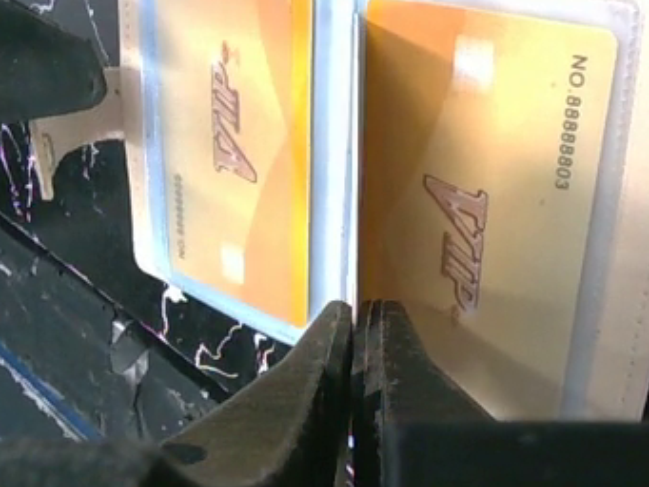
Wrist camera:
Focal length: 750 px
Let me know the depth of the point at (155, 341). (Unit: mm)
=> 262 mm.
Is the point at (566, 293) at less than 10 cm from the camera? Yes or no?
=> No.
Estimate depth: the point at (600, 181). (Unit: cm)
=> 13.2 cm.
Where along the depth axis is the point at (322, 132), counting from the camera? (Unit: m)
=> 0.168 m.
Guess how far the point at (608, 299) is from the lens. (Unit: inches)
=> 5.4 in.
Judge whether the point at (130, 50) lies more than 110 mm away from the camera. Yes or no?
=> Yes.
